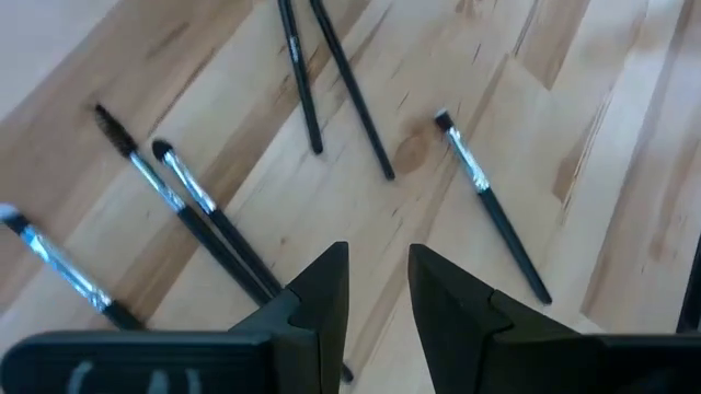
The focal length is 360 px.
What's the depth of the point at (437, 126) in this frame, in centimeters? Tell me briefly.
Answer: The point at (437, 126) sits 20.6cm from the camera.
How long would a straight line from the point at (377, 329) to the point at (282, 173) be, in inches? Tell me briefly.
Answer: The distance of the point at (377, 329) from the point at (282, 173) is about 3.6in.
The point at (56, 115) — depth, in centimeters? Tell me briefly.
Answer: Measured from the camera, the point at (56, 115) is 14.3cm away.
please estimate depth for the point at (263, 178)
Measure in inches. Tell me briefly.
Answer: The estimated depth of the point at (263, 178) from the camera is 6.6in.
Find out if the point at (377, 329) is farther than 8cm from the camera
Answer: yes
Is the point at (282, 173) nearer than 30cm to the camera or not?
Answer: yes
